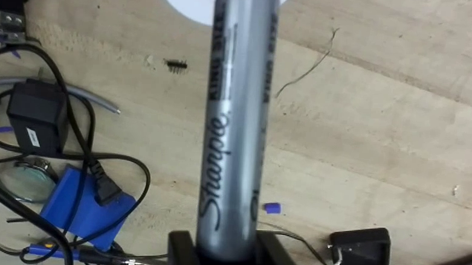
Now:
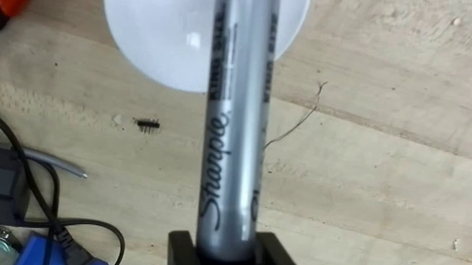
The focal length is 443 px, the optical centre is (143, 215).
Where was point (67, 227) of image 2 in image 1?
[100, 161]
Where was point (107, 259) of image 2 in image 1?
[133, 194]
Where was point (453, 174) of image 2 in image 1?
[454, 121]
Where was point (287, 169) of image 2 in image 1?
[300, 112]
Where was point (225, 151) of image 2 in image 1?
moved
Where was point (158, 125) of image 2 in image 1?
[186, 66]
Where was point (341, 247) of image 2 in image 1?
[348, 189]
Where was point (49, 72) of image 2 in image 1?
[92, 14]
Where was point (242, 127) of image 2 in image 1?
moved
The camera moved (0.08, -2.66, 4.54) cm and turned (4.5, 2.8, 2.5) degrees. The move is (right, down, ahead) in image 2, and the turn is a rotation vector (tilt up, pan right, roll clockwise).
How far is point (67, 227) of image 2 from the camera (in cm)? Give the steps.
Same point in image 1: (100, 161)
Lens distortion: small
Without the rotation = (100, 161) rotated by (-4.5, -2.8, -2.5) degrees = (77, 198)
Disparity in y = 198 − 227 = -29 px
Pixels from centre = 198 − 215 = -17 px
Depth = (focal length × move down − pixels from centre × move ahead) ÷ disparity = (443 × (-2.66) − (-17) × 4.54) ÷ (-29) = (-1178.38 − (-77.18)) ÷ (-29) = -1101.2 ÷ (-29) = 38.0 cm
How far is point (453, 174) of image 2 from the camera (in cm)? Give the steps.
Same point in image 1: (454, 121)
Lens distortion: small
Without the rotation = (454, 121) rotated by (-4.5, -2.8, -2.5) degrees = (415, 147)
Disparity in x = 415 − 453 = -38 px
Pixels from centre = 415 − 143 = 272 px
Depth = (focal length × move right − pixels from centre × move ahead) ÷ disparity = (443 × 0.08 − 272 × 4.54) ÷ (-38) = (35.44 − 1234.88) ÷ (-38) = -1199.44 ÷ (-38) = 31.6 cm
